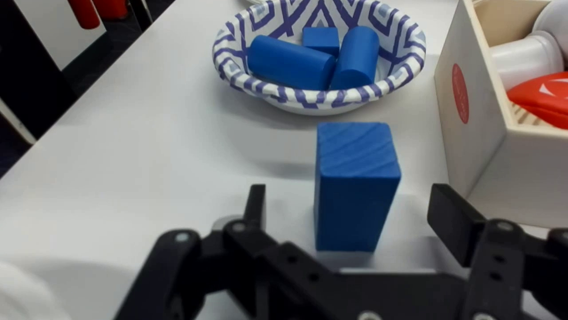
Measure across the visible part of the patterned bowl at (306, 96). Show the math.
Actual size: about 14.2 cm
Opposite edges: (212, 58), (424, 58)
Size in pixels = 424 - 212 = 212 px
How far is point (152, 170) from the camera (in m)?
0.207
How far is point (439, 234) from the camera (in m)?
0.152
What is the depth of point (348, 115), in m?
0.235
